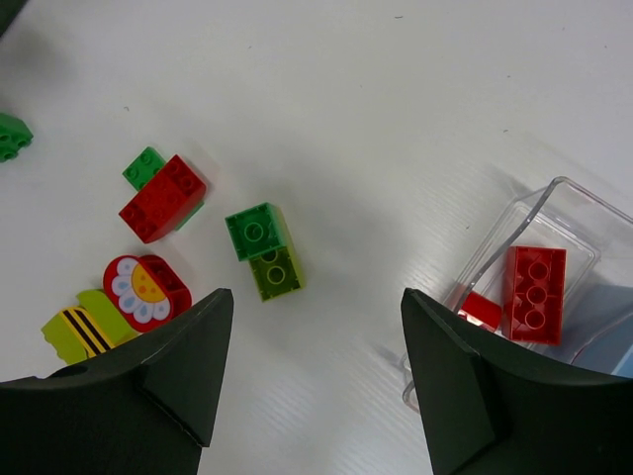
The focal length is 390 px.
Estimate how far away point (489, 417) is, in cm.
7.5
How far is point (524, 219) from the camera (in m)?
0.283
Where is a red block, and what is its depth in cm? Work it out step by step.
Position in the image: (535, 269)
Edge pixels: (530, 342), (536, 247)
Size in pixels = √((536 − 530)² + (342 − 247)²) = 95 px
Real size ≈ 6.3 cm
Depth = focal length × real size ÷ size in pixels = 390 × 6.3 ÷ 95 = 25.9 cm
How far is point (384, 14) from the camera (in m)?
0.298
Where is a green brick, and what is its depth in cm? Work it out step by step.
Position in the image: (258, 232)
Edge pixels: (250, 209), (266, 252)
Size in pixels = √((266 − 250)² + (252 − 209)²) = 46 px
Real size ≈ 3.1 cm
Depth = focal length × real size ÷ size in pixels = 390 × 3.1 ÷ 46 = 26.3 cm
